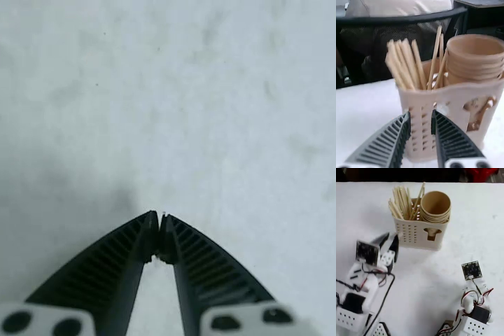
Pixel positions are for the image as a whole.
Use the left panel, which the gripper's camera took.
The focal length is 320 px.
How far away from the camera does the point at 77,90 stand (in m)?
0.137

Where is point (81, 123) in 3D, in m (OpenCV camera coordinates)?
(-0.038, -0.019, 0.137)

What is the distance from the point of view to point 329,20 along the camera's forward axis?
18.6cm

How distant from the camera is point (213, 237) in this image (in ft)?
0.510

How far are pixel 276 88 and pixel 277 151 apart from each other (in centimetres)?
3.4

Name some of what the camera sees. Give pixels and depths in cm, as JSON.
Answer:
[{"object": "table", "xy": [236, 105], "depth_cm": 16.3}]

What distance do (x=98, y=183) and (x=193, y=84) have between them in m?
0.066

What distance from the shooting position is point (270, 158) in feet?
0.554

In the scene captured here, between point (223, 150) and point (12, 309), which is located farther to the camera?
point (223, 150)

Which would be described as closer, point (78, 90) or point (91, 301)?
point (91, 301)

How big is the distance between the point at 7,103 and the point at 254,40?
12.5 centimetres

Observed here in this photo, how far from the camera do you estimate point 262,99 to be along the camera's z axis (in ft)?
0.552

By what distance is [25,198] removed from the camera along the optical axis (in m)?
0.130

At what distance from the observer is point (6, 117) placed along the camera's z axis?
127 mm

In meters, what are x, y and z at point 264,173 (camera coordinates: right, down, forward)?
(0.050, 0.003, 0.167)

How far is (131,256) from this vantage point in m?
0.102

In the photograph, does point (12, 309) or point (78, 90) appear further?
point (78, 90)

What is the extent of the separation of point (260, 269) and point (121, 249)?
0.293 ft
